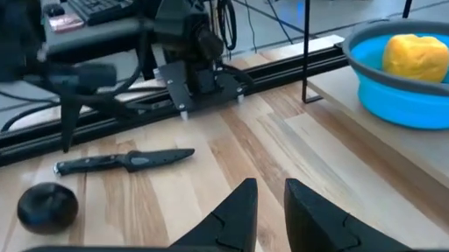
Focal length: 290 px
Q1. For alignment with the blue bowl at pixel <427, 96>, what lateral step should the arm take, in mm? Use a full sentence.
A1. Centering the tool tip on the blue bowl at pixel <427, 96> calls for a sideways translation of 180 mm right.

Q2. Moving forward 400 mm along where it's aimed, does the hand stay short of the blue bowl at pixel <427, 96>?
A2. No.

